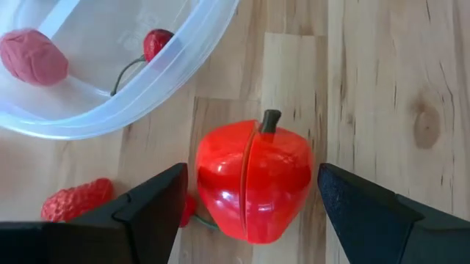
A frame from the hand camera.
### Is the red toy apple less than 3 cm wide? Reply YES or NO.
NO.

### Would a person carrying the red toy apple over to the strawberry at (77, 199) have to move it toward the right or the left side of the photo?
Left.

